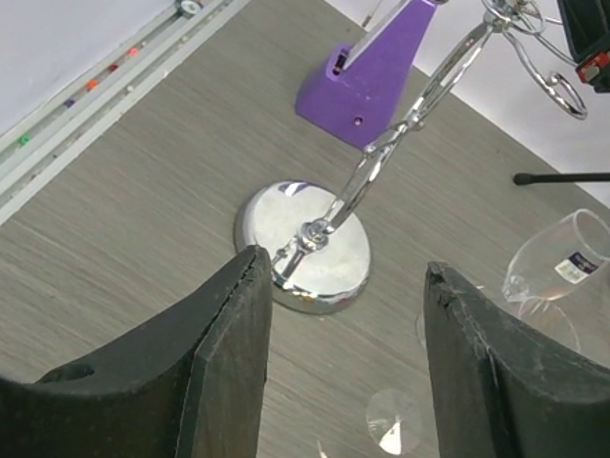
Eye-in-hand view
is the camera less than 8 inches away from point (594, 69)
[1] Yes [2] No
=> 2
Next, the distance between point (549, 190) and point (4, 72).
[1] 20.3 inches [2] 28.6 inches
=> 2
What distance separates point (33, 316) from point (594, 69)?
[1] 16.5 inches [2] 6.8 inches [3] 10.6 inches
=> 1
Depth reading at point (109, 57)?
[1] 27.4 inches [2] 51.9 inches [3] 14.5 inches
=> 1
distance camera point (302, 392)
[1] 11.3 inches [2] 20.9 inches [3] 38.4 inches [4] 6.2 inches
=> 2
Would point (33, 316) be more than 10 inches from the camera in this shot?
[1] No [2] Yes
=> 2
Range to point (4, 72)?
[1] 34.1 inches [2] 20.5 inches
=> 2
is point (565, 280) more distant from the lens than point (549, 190)
[1] No [2] Yes
=> 1
